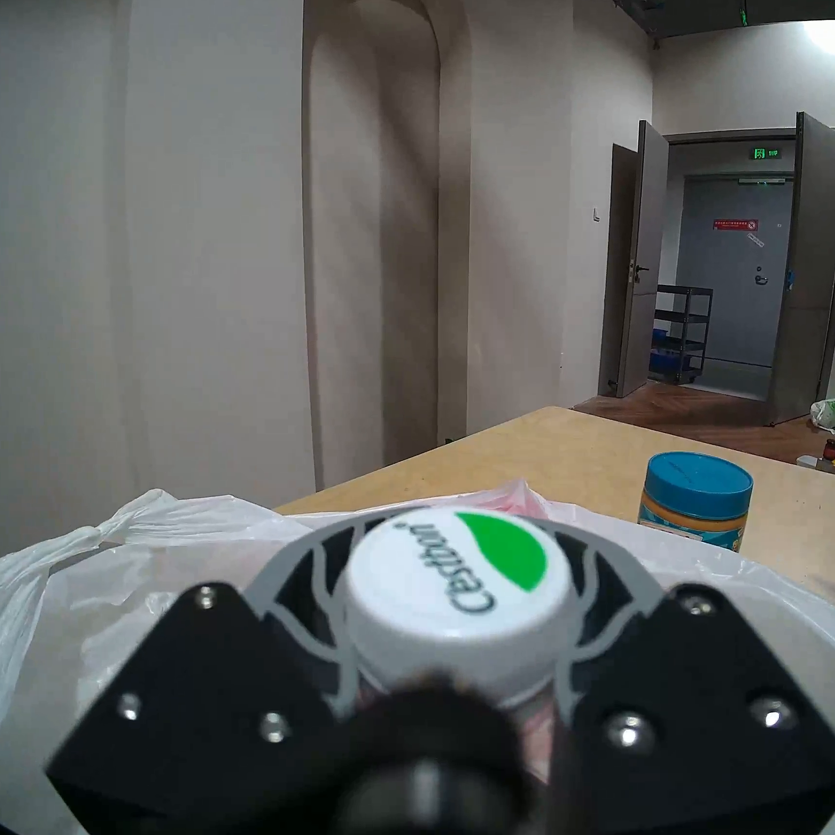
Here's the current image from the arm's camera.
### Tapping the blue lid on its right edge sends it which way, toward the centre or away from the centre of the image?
Toward the centre

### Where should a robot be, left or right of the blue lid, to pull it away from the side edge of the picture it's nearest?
Left

